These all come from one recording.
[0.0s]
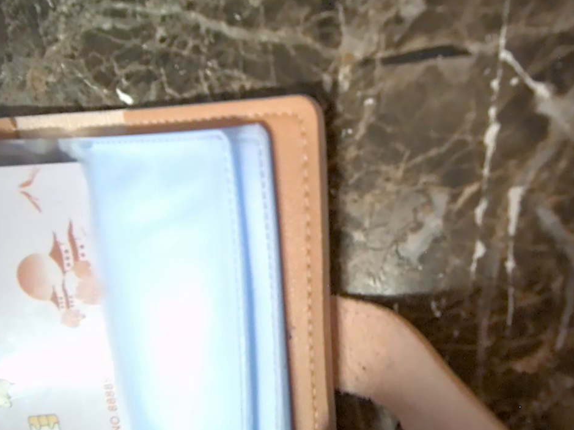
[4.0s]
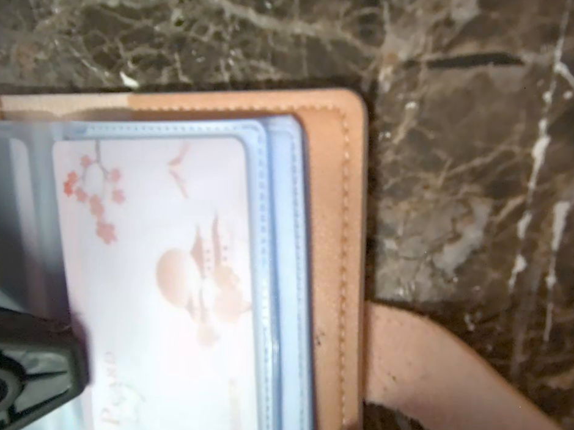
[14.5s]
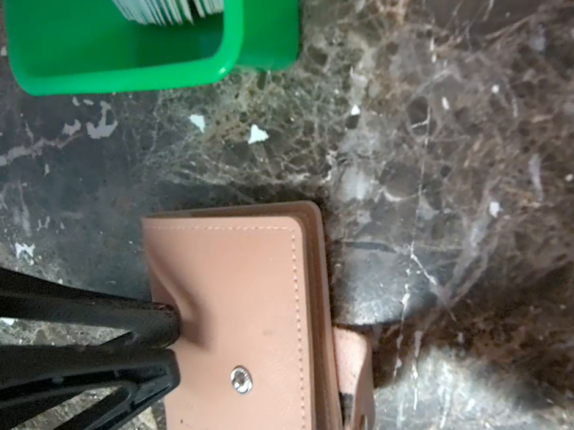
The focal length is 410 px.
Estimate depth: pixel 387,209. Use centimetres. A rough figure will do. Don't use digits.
Twelve centimetres
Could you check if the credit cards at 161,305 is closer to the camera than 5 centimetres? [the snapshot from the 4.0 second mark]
No
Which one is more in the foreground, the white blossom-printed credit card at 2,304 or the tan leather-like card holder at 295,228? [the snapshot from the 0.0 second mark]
The tan leather-like card holder
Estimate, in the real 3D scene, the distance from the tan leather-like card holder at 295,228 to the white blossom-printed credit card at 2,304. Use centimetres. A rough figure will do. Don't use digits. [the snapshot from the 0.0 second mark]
Nine centimetres
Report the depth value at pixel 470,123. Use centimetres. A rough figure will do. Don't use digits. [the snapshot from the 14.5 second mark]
Eleven centimetres
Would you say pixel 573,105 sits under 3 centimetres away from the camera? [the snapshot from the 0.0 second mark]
No
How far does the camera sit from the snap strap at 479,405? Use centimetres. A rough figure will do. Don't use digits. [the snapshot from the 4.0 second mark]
Eight centimetres
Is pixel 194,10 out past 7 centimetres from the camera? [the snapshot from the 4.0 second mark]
Yes
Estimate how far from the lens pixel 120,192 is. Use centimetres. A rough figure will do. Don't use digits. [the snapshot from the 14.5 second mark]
Twenty centimetres
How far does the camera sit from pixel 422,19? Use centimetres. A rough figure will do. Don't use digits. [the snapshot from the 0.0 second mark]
Eight centimetres
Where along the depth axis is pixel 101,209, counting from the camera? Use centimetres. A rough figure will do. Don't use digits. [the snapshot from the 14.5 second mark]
Twenty-one centimetres
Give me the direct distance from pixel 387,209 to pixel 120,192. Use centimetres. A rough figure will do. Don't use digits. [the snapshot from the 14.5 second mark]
Thirteen centimetres
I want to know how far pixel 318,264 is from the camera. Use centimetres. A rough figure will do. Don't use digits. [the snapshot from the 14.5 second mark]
Thirteen centimetres
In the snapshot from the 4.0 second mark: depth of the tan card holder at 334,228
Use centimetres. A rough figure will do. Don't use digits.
Eight centimetres
